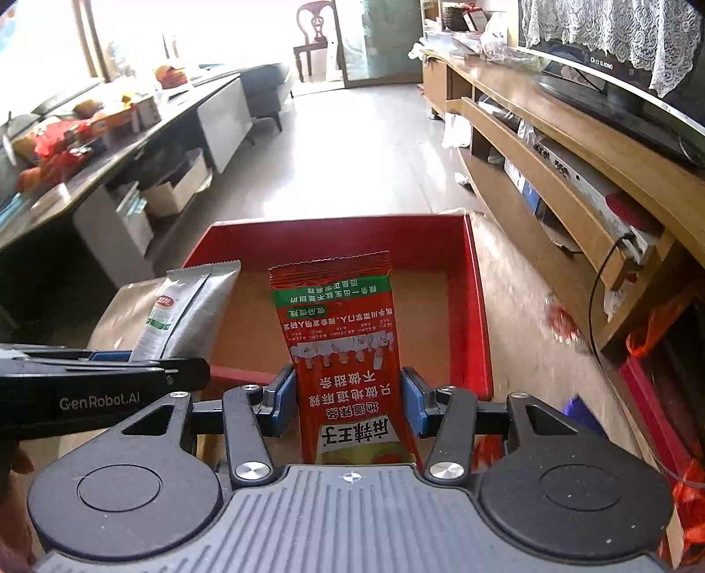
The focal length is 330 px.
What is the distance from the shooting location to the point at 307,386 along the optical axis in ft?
0.408

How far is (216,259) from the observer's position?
341 millimetres

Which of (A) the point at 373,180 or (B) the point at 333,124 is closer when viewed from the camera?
(A) the point at 373,180

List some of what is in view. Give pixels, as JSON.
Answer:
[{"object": "green band", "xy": [334, 291]}]

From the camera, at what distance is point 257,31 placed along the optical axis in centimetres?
238.8

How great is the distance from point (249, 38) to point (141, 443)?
12.144 feet

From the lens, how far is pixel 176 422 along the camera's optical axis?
69 mm

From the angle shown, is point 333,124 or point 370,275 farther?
point 333,124

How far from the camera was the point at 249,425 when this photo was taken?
0.244ft

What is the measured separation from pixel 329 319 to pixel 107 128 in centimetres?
100.8

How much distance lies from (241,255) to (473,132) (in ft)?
2.502

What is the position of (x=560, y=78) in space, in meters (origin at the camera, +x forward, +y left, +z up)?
(0.666, -0.620, 0.658)

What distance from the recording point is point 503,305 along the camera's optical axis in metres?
0.294

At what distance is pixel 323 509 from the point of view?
4.6 cm

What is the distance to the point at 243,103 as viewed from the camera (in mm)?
1242

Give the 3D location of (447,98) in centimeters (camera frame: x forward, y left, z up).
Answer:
(105.1, -36.0, 76.7)

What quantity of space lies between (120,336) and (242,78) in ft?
4.757

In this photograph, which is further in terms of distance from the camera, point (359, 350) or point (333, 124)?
point (333, 124)
